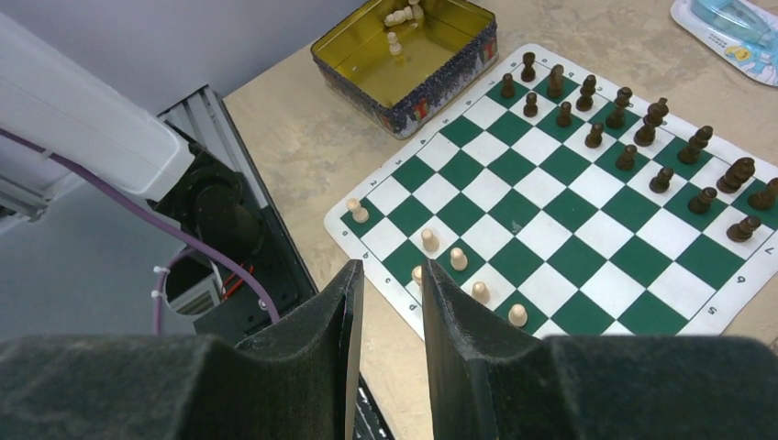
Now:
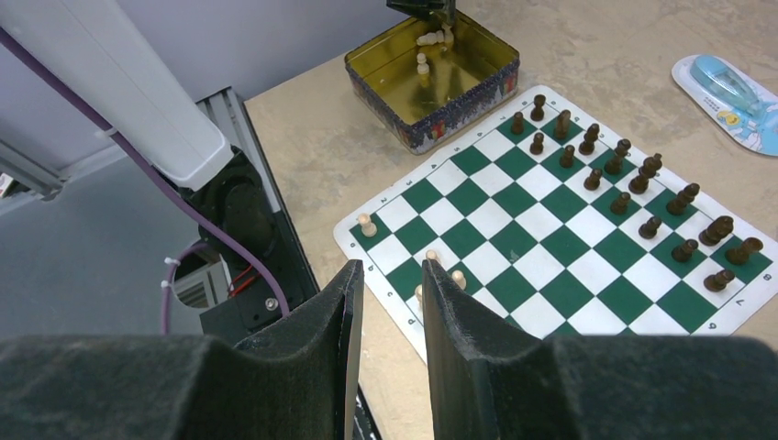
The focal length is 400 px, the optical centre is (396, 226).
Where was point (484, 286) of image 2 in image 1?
[487, 262]
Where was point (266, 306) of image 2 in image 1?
[260, 306]
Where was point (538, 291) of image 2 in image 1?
[545, 261]
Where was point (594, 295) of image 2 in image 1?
[607, 259]
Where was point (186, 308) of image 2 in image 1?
[180, 317]
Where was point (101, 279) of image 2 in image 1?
[92, 295]
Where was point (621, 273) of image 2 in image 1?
[634, 233]
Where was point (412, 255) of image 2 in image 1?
[408, 237]
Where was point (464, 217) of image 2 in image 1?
[460, 191]
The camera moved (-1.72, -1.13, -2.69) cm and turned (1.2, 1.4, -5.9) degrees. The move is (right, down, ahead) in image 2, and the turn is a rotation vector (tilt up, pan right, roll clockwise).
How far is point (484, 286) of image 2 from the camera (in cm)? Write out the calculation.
In image 1: (487, 262)
Lens distortion: small
Without the rotation = (487, 262) rotated by (-1.2, -1.4, 5.9) degrees = (472, 279)
Parallax in x = 472 - 484 = -12 px
Pixels from centre = 472 - 396 = 76 px
Depth = (focal length · move right - pixels from centre · move ahead) / parallax = (400 · (-1.72) - 76 · (-2.69)) / (-12) = (-688 - (-204.44)) / (-12) = -483.56 / (-12) = 40.3 cm
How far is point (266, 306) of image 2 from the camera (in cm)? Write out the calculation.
In image 1: (260, 306)
Lens distortion: small
Without the rotation = (260, 306) rotated by (-1.2, -1.4, 5.9) degrees = (240, 300)
Parallax in x = 240 - 266 = -26 px
Pixels from centre = 240 - 396 = -156 px
Depth = (focal length · move right - pixels from centre · move ahead) / parallax = (400 · (-1.72) - (-156) · (-2.69)) / (-26) = (-688 - 419.64) / (-26) = -1107.64 / (-26) = 42.6 cm
